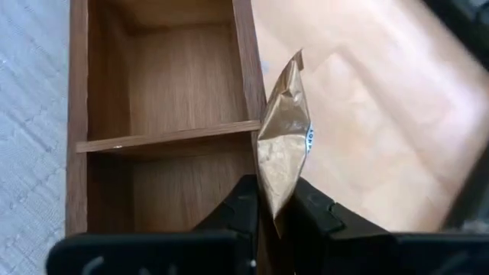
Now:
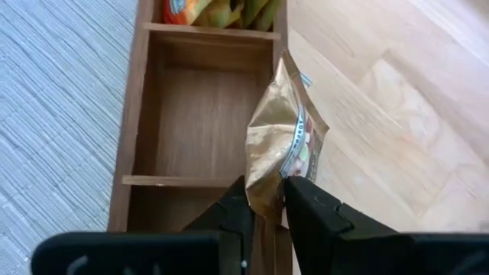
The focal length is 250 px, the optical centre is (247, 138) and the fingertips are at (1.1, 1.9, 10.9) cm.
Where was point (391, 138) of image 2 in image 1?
[339, 127]
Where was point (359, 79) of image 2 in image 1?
[314, 69]
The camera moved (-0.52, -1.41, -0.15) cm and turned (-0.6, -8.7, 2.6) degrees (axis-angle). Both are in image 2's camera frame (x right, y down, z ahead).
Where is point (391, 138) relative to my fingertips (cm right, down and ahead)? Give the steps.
Match in image 1: (339, 127)
Lens distortion: small
Corrected for the turn = (339, 127) rotated by (0.6, 8.7, -2.6) degrees = (384, 118)
Parallax in y = 118 − 138 = -20 px
Pixels from centre = 118 − 138 = -20 px
Depth = (focal length × move down − pixels from centre × move ahead) / parallax = (250 × (-1.41) − (-20) × (-0.15)) / (-20) = (-352.5 − 3) / (-20) = -355.5 / (-20) = 17.8 cm
Right of the camera = (x − centre x) × depth / focal length = (391 − 247) × 17.8 / 250 = 10.3 cm
Down from the camera = (y − centre y) × depth / focal length = (138 − 138) × 17.8 / 250 = 0.0 cm
Offset = (right, down, depth) − fingertips = (10.3, 0.0, 17.8) − (1.1, 1.9, 10.9) = (9.2, -1.9, 6.9) cm
Between the fingers? no
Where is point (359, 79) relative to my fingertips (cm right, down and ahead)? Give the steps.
Match in image 1: (314, 69)
Lens distortion: small
Corrected for the turn = (314, 69) rotated by (0.6, 8.7, -2.6) degrees = (353, 58)
Parallax in y = 58 − 79 = -21 px
Pixels from centre = 58 − 138 = -80 px
Depth = (focal length × move down − pixels from centre × move ahead) / parallax = (250 × (-1.41) − (-80) × (-0.15)) / (-21) = (-352.5 − 12) / (-21) = -364.5 / (-21) = 17.4 cm
Right of the camera ≈ 7.9 cm
Down from the camera ≈ -4.1 cm
Offset = (right, down, depth) − fingertips = (7.9, -4.1, 17.4) − (1.1, 1.9, 10.9) = (6.8, -6.0, 6.5) cm
Between the fingers? no
